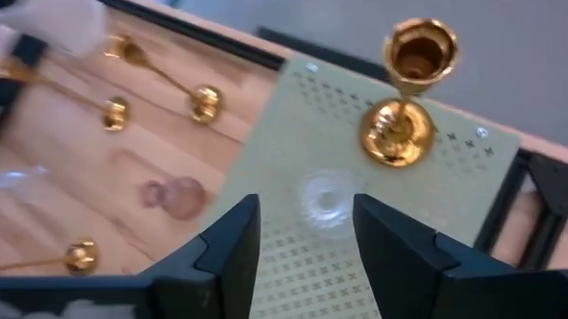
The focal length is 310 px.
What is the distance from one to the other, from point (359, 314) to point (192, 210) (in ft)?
1.029

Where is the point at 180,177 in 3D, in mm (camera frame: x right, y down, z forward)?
(-170, 29, 514)

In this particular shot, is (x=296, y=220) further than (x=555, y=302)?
Yes

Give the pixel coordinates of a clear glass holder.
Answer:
[325, 200]

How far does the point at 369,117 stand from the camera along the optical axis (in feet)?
0.964

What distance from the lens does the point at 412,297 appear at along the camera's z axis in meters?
0.070

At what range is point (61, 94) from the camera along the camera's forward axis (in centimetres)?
61.5

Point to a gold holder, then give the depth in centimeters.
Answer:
(400, 131), 27.1 centimeters

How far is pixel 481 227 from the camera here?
0.260 metres

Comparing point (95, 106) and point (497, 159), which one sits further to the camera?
point (95, 106)

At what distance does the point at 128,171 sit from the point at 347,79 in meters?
0.417

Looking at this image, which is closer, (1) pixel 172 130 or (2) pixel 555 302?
(2) pixel 555 302

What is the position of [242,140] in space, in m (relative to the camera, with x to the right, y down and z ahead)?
(-0.066, -0.030, 0.498)

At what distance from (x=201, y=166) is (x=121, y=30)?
0.338 metres

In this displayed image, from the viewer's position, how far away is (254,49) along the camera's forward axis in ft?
1.672

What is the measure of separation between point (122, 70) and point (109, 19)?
0.410ft

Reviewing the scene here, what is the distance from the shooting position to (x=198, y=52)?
55.2 cm

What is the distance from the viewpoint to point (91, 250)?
0.526m

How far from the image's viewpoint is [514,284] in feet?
0.144
